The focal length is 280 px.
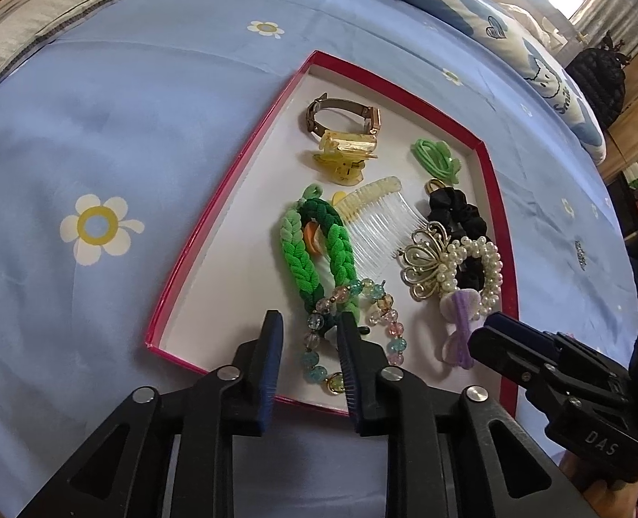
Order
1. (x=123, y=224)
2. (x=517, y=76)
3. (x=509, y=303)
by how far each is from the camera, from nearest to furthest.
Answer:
(x=123, y=224) → (x=509, y=303) → (x=517, y=76)

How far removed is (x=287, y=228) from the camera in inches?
5.99

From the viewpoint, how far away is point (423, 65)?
0.353 meters

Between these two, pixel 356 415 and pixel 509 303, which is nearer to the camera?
pixel 356 415

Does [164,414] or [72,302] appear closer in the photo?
[164,414]

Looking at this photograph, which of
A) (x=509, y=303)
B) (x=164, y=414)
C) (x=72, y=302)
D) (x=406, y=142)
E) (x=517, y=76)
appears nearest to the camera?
(x=164, y=414)

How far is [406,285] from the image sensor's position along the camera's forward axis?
179 millimetres

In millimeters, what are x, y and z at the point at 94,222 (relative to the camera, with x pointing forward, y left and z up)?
(119, 122, 19)

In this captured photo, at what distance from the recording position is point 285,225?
15.3cm

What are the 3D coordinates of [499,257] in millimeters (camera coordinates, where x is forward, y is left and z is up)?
(174, -128, 0)

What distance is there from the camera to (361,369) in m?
0.084

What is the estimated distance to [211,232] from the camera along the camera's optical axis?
13.8 cm

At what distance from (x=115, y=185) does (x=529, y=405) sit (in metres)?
0.360

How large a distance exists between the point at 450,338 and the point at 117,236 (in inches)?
8.17

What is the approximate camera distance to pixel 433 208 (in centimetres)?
20.5

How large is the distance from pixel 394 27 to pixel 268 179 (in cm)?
47.8

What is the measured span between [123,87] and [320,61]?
7.43 inches

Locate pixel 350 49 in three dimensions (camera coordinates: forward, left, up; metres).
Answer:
(0.296, -0.044, 0.271)

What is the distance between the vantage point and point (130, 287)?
0.117 m

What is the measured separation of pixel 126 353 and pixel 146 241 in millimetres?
59

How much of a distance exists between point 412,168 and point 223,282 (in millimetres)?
188

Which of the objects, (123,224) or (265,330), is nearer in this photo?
(265,330)

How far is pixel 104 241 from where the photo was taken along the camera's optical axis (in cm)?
11.8
